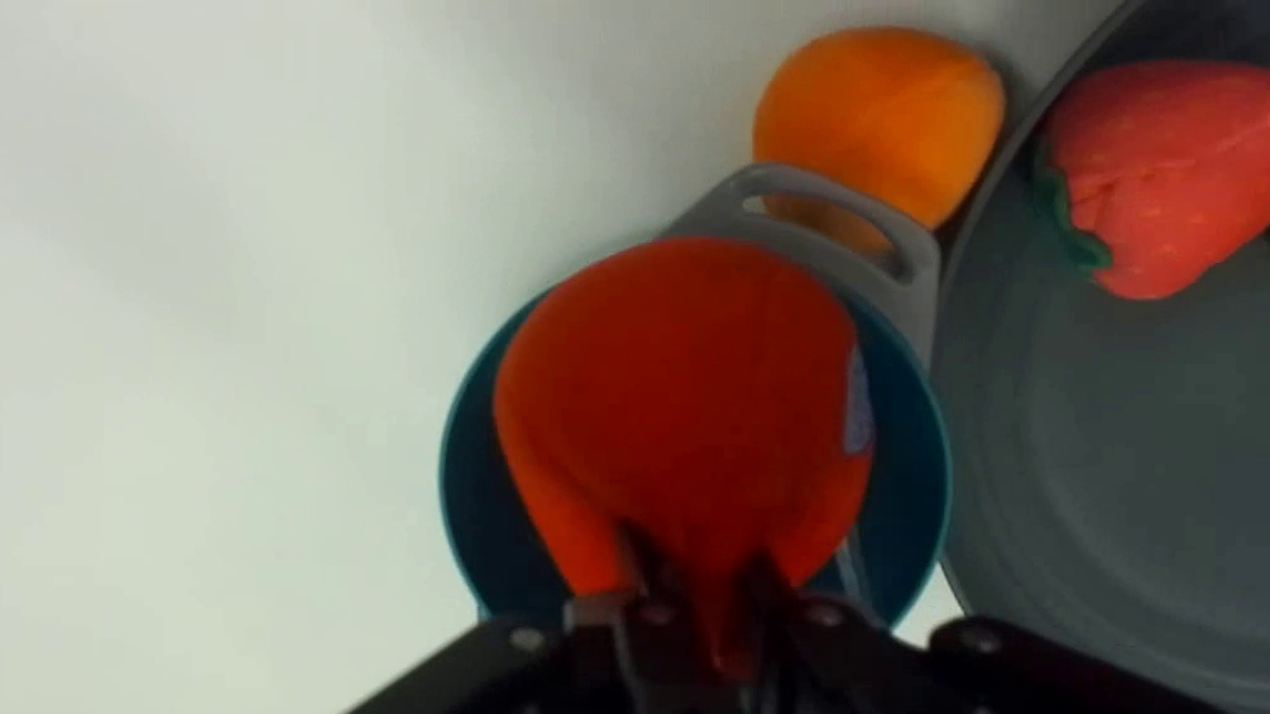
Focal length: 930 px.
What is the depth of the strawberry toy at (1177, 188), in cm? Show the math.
True span ≈ 5.1 cm
Endpoints: (1177, 61), (1177, 292)
Span in the image = 292 - 61 = 231 px
Depth = focal length × true span / span in the image = 930 × 5.1 / 231 = 20.5 cm
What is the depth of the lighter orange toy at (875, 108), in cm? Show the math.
True span ≈ 5.4 cm
Endpoints: (777, 70), (990, 153)
Span in the image = √((990 - 777)² + (153 - 70)²) = 229 px
Depth = focal length × true span / span in the image = 930 × 5.4 / 229 = 21.9 cm
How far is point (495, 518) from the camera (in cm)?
24.0
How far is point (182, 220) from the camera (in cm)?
28.9
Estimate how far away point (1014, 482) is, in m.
0.265
